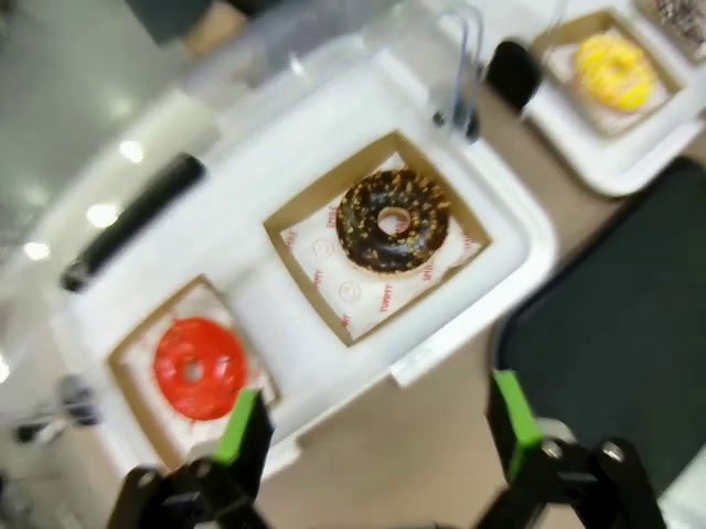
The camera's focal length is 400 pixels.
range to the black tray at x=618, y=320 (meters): 0.305
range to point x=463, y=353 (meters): 0.322
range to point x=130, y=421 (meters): 0.349
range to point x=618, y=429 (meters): 0.288
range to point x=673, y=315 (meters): 0.296
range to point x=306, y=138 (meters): 0.374
